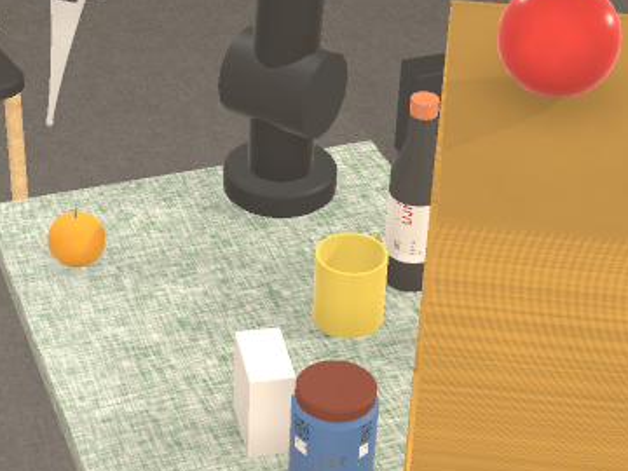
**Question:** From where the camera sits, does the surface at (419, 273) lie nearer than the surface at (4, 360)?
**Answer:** Yes.

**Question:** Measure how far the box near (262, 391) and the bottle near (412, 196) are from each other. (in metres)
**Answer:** 0.32 m.

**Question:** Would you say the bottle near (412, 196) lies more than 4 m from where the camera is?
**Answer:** No.

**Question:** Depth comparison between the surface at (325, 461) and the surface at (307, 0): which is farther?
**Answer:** The surface at (307, 0).

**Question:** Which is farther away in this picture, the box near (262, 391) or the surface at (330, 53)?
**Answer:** The surface at (330, 53).

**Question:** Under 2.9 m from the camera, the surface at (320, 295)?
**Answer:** Yes.

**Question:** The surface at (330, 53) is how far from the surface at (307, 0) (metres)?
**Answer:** 0.07 m.

